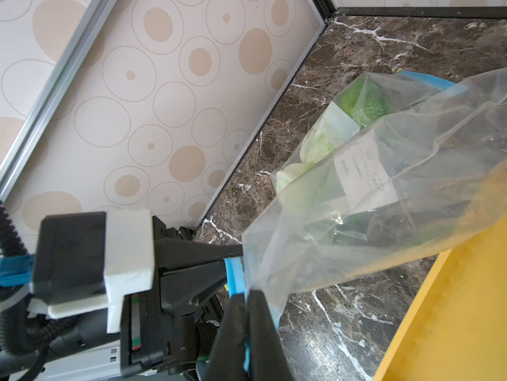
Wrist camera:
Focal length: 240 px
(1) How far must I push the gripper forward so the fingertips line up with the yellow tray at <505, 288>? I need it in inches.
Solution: 5.3 in
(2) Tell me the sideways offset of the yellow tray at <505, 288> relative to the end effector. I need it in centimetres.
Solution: right by 30.3 cm
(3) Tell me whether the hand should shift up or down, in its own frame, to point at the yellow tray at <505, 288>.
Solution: down
